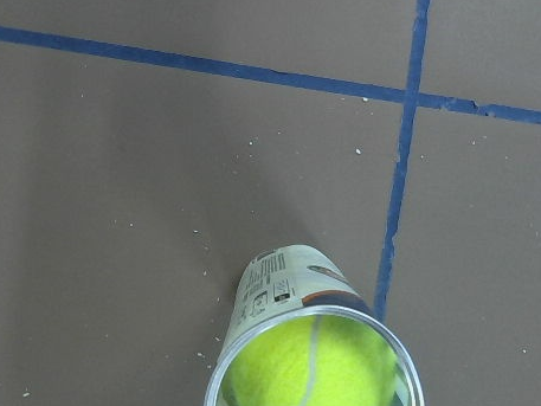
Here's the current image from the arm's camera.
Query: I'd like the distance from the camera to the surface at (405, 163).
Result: 0.397 m.
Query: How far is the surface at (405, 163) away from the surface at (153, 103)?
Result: 0.186 m.
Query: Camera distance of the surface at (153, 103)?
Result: 0.395 m.
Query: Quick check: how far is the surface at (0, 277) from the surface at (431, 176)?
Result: 0.317 m.
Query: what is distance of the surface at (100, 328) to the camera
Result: 0.404 m.
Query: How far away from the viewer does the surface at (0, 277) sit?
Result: 0.402 m.
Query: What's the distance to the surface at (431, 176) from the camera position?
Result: 0.397 m.
